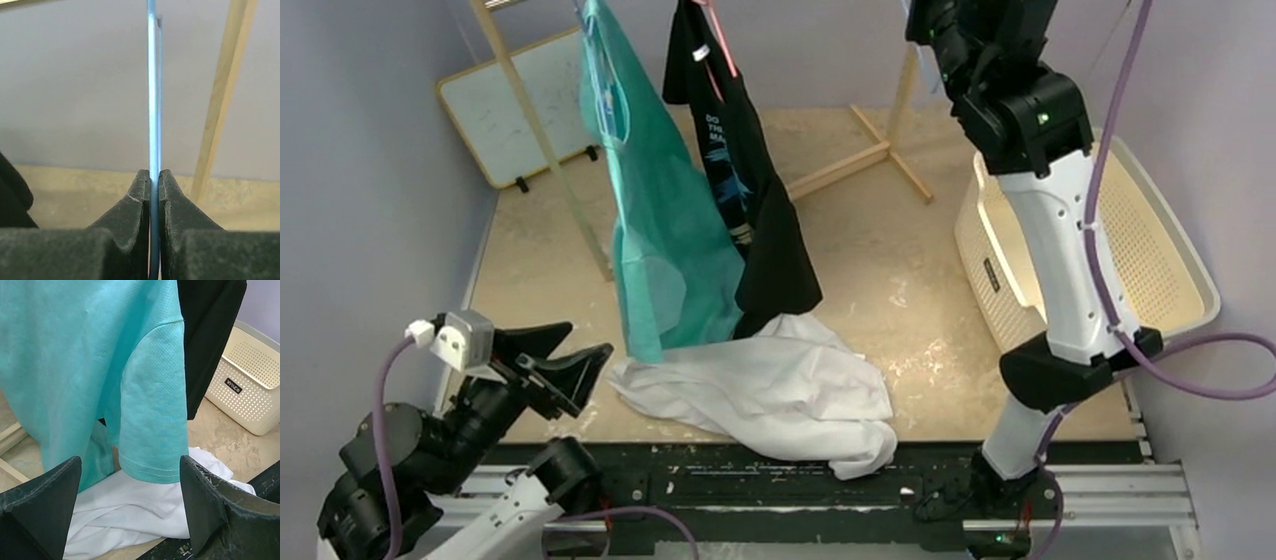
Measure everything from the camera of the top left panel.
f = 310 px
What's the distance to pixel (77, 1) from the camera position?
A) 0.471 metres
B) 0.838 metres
A) 0.471 metres
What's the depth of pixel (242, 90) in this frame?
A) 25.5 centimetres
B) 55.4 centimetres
B) 55.4 centimetres
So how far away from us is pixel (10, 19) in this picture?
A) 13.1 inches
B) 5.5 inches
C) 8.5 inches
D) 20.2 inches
D) 20.2 inches
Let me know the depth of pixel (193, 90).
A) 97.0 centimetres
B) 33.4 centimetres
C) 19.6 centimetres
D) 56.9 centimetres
D) 56.9 centimetres
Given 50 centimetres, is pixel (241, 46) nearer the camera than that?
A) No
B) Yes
B) Yes
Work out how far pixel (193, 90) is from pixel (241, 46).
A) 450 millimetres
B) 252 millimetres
B) 252 millimetres
